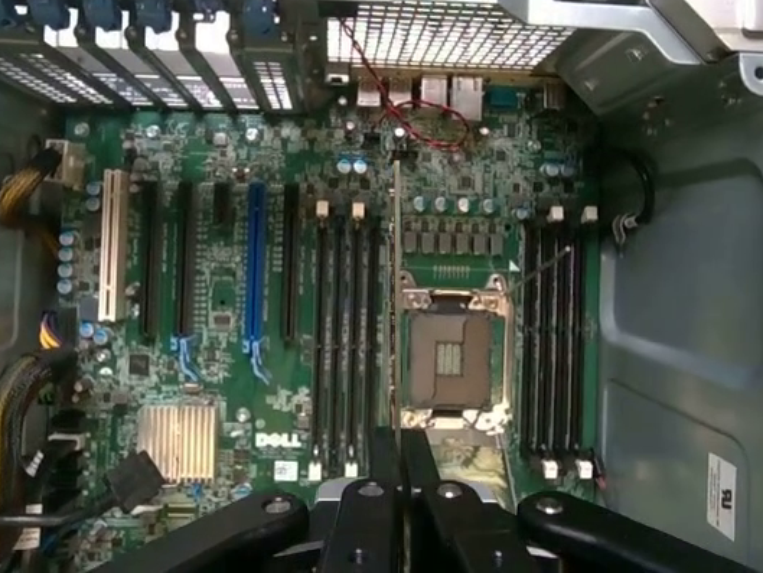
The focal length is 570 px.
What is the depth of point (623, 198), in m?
0.321
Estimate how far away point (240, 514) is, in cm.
9.0
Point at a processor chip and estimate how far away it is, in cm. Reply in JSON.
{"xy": [450, 345], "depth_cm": 33.8}
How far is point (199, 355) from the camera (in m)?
0.333
